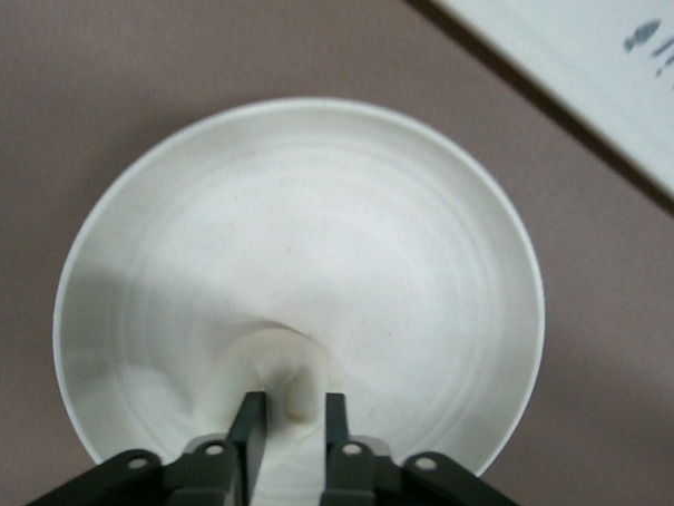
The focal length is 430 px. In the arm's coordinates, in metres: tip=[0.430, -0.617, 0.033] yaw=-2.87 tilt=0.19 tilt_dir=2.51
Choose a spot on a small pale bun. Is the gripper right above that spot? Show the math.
Small pale bun: pixel (295, 381)
Where the gripper would land: (293, 431)
Error right in the picture ≈ 0.002 m
Error up in the picture ≈ 0.015 m
Picture right, in the arm's axes = (cos(yaw), sin(yaw)) = (cos(-2.87), sin(-2.87)) = (-0.963, -0.268)
Picture up, in the arm's axes = (-sin(yaw), cos(yaw)) = (0.268, -0.963)
Move = error right × picture right + error up × picture up = 0.002 × (-0.963, -0.268) + 0.015 × (0.268, -0.963) = (0.002, -0.015) m
Goal = tip + move = (0.430, -0.617) + (0.002, -0.015) = (0.432, -0.632) m
Length of the move = √(0.002² + (-0.015)²) = 0.015 m
Lined up (within 0.02 m)? 0.015 < 0.02, so yes
